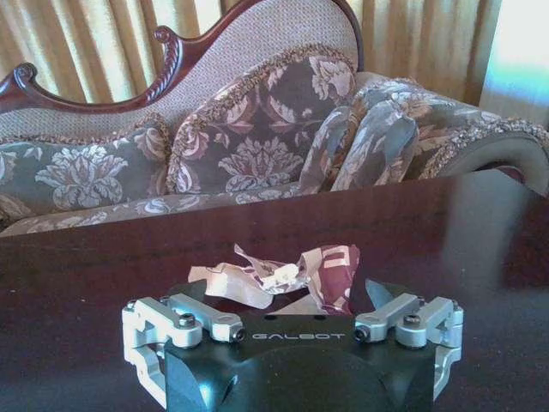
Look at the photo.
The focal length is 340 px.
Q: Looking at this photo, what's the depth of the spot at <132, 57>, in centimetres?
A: The camera is 179.2 cm from the spot at <132, 57>.
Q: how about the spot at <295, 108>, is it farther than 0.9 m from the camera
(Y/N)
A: Y
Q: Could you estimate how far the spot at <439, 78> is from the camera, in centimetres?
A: The camera is 211.0 cm from the spot at <439, 78>.
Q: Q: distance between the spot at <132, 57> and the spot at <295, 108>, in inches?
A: Looks like 43.7 in.
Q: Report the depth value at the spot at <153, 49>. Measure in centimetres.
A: Approximately 179.3 cm.
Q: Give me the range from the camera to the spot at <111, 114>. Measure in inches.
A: It's about 54.9 in away.
